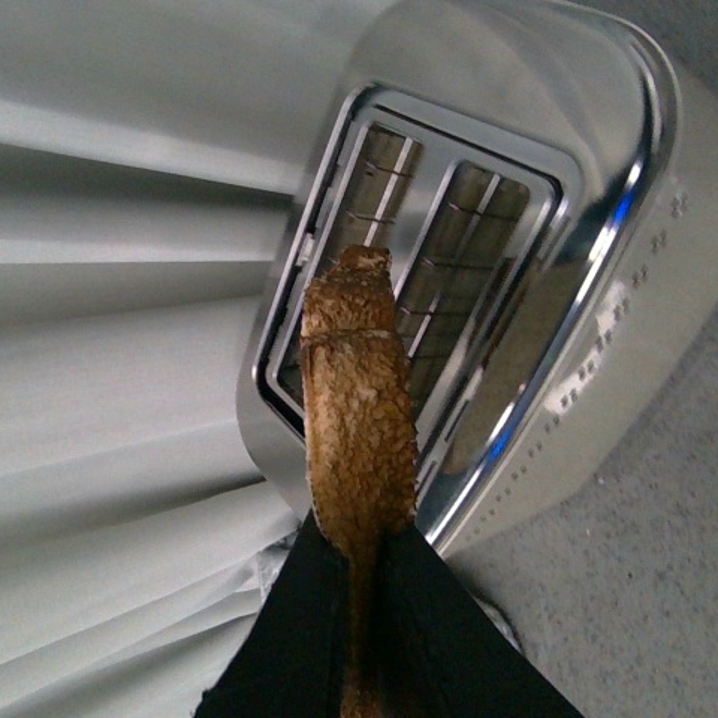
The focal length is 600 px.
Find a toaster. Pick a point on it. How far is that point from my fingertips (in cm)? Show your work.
Where the fingertips would meet: pixel (331, 500), depth ≈ 10.0 cm
Toaster: pixel (558, 190), depth ≈ 19.9 cm
Ahead = object depth - fingertip depth = 19.9 - 10.0 = 9.9 cm
Right of the fingertips ≈ 8.4 cm
Down from the fingertips ≈ -8.2 cm
Distance = √(ahead² + right² + down²) = √(9.9² + 8.4² + (-8.2)²) = 15.4 cm
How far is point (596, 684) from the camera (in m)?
0.39
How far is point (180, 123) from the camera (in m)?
0.31
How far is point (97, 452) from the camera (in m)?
0.39
